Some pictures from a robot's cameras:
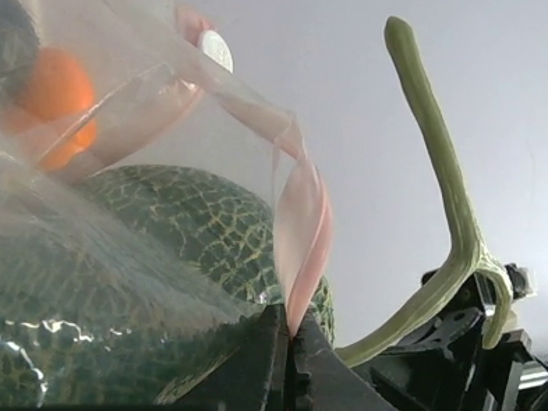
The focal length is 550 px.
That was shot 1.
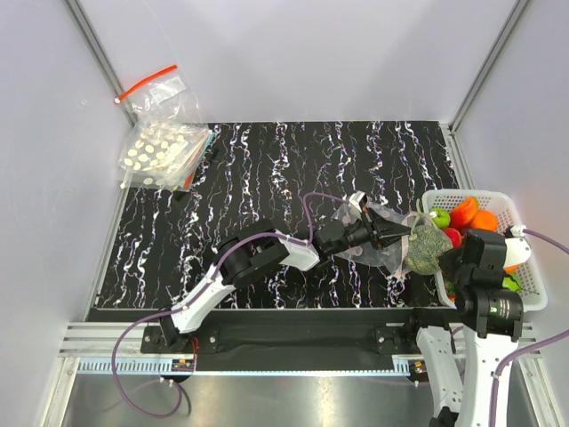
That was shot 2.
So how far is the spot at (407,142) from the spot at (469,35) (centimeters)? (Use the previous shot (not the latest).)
10.9cm
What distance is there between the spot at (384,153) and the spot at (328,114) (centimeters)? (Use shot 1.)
7.4cm
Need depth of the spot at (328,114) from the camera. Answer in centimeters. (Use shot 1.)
50.0cm
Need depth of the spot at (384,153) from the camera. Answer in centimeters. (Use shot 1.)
53.4cm
